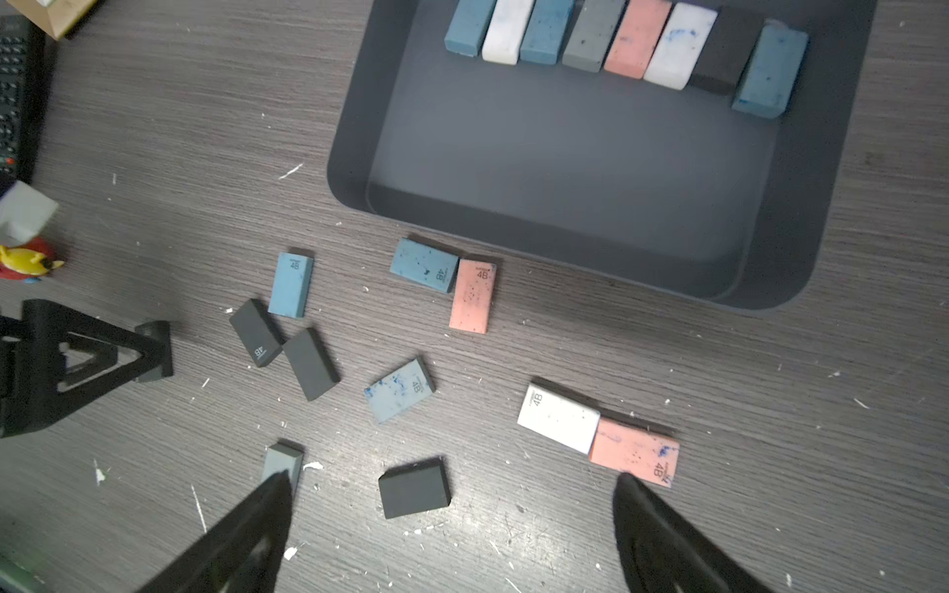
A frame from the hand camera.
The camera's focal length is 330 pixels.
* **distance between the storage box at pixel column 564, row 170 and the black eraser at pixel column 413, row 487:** 0.22 m
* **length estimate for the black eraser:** 0.05 m
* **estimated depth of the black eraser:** 0.22 m
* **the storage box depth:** 0.22 m
